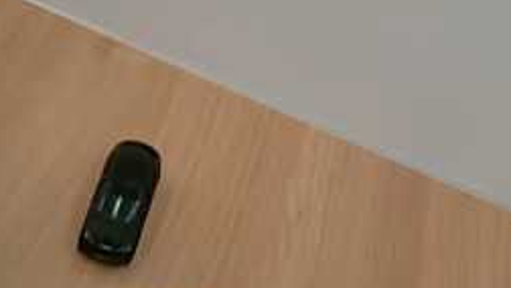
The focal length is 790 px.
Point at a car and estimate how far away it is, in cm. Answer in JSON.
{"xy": [122, 201], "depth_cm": 37.5}
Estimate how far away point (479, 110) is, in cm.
44.8
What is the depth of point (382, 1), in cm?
41.7
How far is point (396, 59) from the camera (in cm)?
43.9
